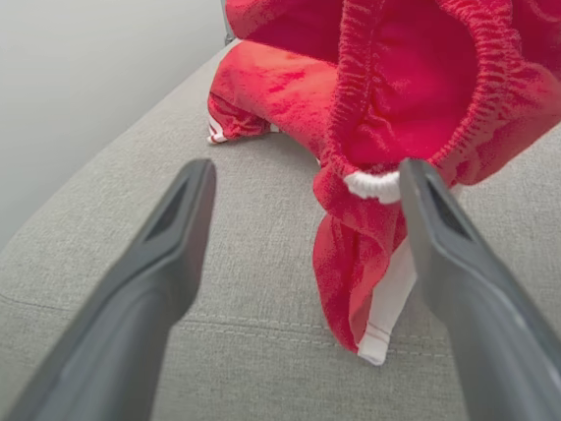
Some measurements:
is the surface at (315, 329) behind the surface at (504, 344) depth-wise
Yes.
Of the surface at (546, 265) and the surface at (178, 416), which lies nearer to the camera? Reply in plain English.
The surface at (546, 265) is in front.
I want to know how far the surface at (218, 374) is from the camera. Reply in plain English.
Depth: 31 cm.
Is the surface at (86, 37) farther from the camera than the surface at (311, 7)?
Yes.
